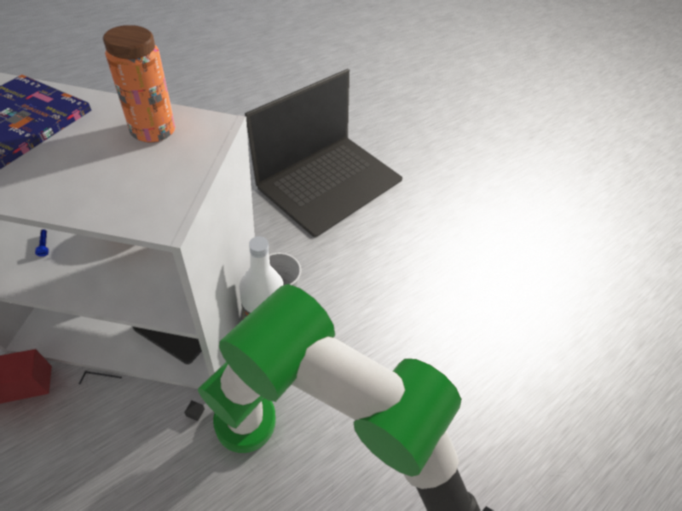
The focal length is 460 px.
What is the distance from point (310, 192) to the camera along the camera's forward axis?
47.37 inches

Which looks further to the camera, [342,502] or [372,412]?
[342,502]

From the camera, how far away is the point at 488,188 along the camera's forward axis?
1.301 metres

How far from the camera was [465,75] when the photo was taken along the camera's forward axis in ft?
5.519

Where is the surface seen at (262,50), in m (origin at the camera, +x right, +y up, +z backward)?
(-0.281, 0.740, -1.647)

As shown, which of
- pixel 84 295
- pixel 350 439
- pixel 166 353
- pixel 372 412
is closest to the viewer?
pixel 372 412

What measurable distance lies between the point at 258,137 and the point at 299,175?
17.0 cm

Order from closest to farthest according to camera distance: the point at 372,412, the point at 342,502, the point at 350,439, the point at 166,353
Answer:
1. the point at 372,412
2. the point at 342,502
3. the point at 350,439
4. the point at 166,353

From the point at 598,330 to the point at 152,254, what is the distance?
0.955 metres

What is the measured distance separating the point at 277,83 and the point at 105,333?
99.1cm

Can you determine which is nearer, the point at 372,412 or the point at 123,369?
the point at 372,412

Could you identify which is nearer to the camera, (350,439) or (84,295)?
(84,295)

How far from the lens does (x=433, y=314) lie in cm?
101.8

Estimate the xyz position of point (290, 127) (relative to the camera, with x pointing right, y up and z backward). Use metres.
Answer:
(-0.130, 0.329, -1.169)

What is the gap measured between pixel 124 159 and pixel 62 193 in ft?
0.289

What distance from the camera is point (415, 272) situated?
3.567 feet

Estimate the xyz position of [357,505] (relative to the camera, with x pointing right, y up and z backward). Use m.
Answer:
(0.028, -0.420, -0.766)

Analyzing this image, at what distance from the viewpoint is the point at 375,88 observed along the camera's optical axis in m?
1.565

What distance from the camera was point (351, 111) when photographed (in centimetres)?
146.7

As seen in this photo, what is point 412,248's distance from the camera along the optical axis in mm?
1133

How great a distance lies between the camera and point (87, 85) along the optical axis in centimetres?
141.3

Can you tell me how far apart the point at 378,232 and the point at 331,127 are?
35.2 centimetres

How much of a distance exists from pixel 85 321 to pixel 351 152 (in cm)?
80.5
